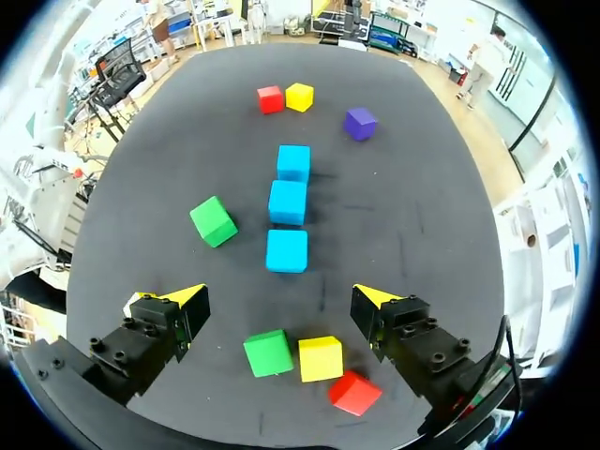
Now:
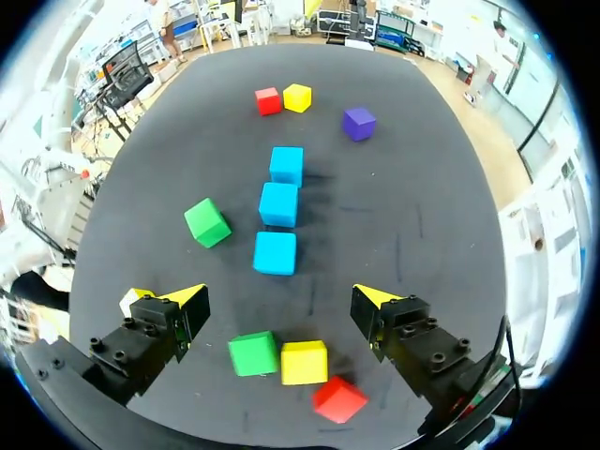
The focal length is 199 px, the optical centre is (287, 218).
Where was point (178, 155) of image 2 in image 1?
[177, 153]
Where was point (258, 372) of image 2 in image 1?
[274, 372]
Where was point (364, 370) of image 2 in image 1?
[375, 364]
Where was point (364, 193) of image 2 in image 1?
[367, 191]
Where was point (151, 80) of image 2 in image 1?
[143, 78]
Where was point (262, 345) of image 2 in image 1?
[276, 344]
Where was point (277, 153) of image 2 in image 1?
[284, 151]
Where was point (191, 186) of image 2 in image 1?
[193, 184]
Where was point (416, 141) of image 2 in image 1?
[414, 141]
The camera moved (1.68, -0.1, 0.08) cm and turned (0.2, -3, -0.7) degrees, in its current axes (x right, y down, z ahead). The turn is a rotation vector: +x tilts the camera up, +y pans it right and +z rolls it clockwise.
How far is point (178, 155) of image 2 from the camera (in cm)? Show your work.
In image 1: (177, 153)
Lens distortion: too large to triangulate
Estimated depth: about 24.2 cm
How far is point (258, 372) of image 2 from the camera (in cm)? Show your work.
In image 1: (274, 372)
Lens distortion: too large to triangulate
Estimated depth: about 11.2 cm
